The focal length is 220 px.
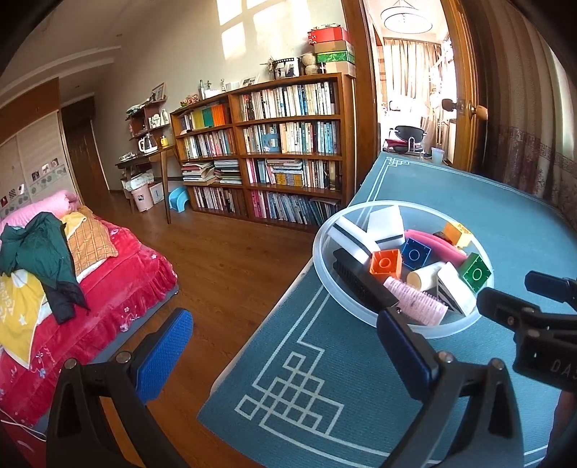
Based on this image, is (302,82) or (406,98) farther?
(406,98)

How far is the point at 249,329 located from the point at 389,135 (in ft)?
9.60

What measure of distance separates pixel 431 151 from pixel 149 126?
174.18 inches

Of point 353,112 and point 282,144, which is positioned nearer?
point 353,112

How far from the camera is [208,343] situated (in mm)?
919

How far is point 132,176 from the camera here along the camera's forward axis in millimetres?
2331

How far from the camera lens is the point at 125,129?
2.35m

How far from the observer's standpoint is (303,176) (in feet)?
4.69

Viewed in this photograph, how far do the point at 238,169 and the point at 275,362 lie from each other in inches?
64.99

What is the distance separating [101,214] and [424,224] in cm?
397.9

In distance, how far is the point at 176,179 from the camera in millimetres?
2055

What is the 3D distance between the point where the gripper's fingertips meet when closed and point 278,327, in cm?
7.8

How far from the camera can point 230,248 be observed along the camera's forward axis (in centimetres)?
153.2

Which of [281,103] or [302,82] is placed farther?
[281,103]

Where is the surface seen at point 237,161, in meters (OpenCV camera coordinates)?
(-0.362, -0.646, 1.584)

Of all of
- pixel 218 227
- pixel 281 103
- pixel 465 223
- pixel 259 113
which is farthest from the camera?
pixel 218 227

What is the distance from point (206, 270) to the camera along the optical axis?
135.6cm

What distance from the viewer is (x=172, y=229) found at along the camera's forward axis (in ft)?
6.25

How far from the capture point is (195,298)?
1160 mm

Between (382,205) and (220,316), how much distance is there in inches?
38.67

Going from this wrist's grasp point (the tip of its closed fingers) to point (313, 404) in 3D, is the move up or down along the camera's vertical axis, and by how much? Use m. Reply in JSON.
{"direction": "down", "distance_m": 0.082}

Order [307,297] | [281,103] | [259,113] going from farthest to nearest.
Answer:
1. [259,113]
2. [281,103]
3. [307,297]

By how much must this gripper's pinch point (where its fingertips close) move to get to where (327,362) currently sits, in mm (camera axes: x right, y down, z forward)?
(35, 60, 29)

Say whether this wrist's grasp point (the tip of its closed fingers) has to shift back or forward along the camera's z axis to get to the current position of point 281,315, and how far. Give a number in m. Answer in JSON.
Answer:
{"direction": "forward", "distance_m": 0.078}

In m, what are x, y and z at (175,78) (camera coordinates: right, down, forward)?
(-1.112, -1.708, 1.555)

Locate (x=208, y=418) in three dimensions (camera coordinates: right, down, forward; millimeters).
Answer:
(-58, 134, 125)

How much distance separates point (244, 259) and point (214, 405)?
1300 millimetres
